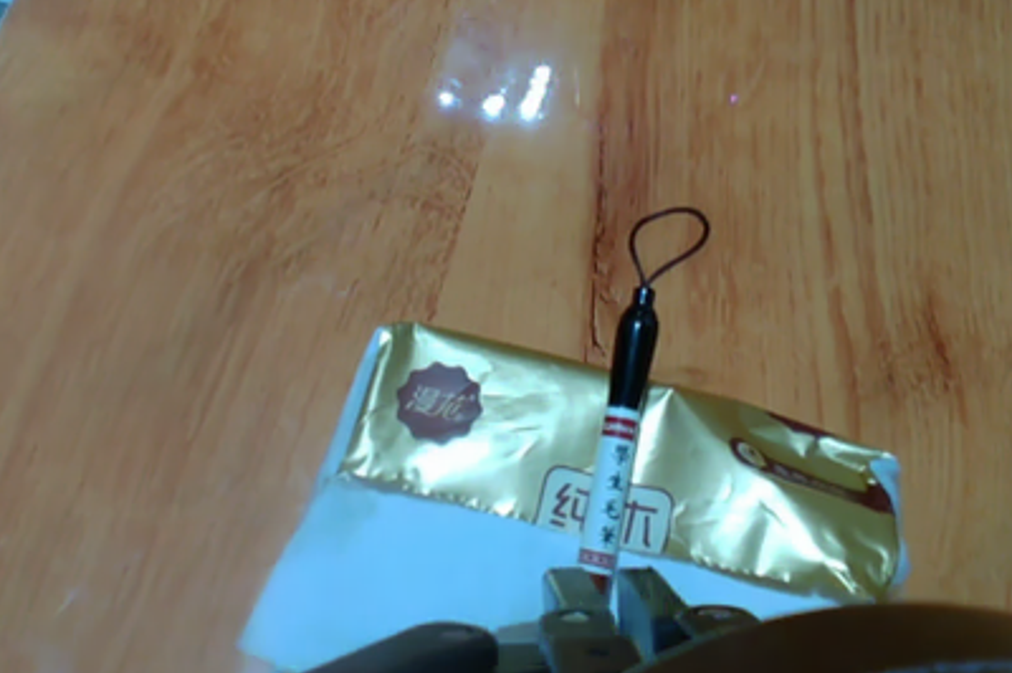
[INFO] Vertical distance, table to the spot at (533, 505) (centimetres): 5.1
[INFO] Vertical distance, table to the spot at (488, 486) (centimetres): 5.2
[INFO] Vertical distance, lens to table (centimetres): 29.3
